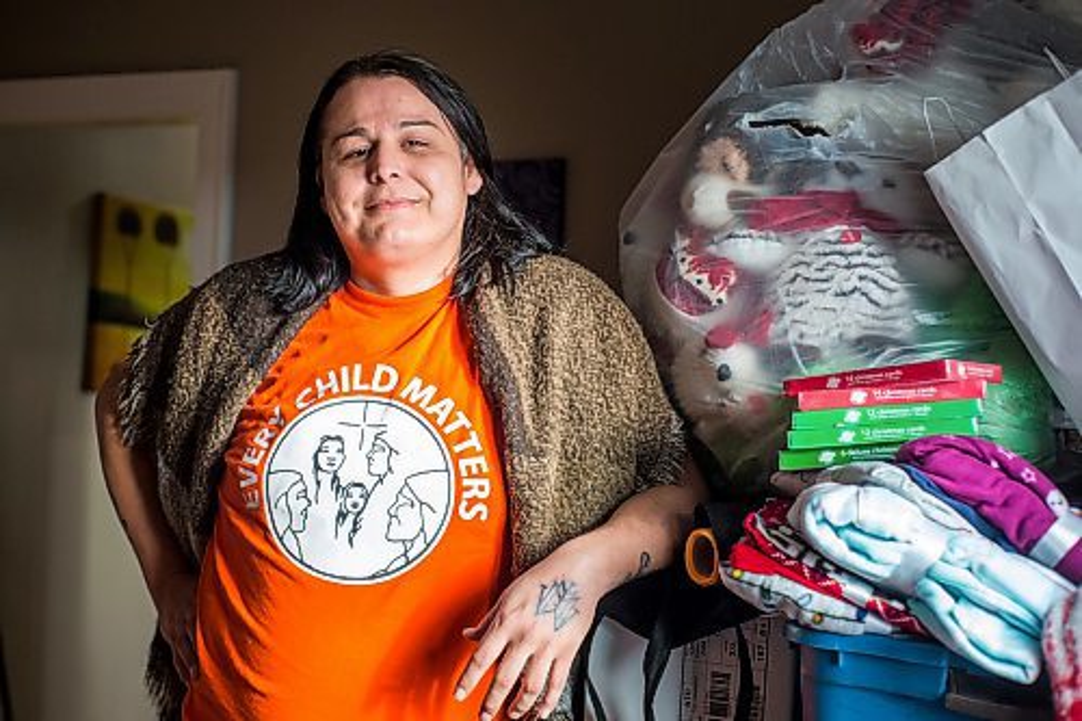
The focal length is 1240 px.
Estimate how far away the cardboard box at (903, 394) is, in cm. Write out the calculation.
Endpoints: (797, 402), (987, 388)
Real size ≈ 17.8 cm
Apparent size = sqrt((987 - 797)^2 + (402 - 388)^2) = 191 px
Depth = focal length * real size / apparent size = 1240 * 17.8 / 191 = 115.6 cm
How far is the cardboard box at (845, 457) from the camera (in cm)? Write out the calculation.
Endpoints: (777, 461), (895, 454)
Real size ≈ 11.2 cm
Apparent size = sqrt((895 - 777)^2 + (461 - 454)^2) = 118 px
Depth = focal length * real size / apparent size = 1240 * 11.2 / 118 = 117.7 cm
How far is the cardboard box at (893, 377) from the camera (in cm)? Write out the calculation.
Endpoints: (783, 382), (1001, 368)
Real size ≈ 20.3 cm
Apparent size = sqrt((1001 - 783)^2 + (382 - 368)^2) = 218 px
Depth = focal length * real size / apparent size = 1240 * 20.3 / 218 = 115.5 cm
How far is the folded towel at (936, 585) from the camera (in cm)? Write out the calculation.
Endpoints: (790, 507), (1042, 633)
Real size ≈ 21.9 cm
Apparent size = sqrt((1042 - 790)^2 + (633 - 507)^2) = 282 px
Depth = focal length * real size / apparent size = 1240 * 21.9 / 282 = 96.3 cm
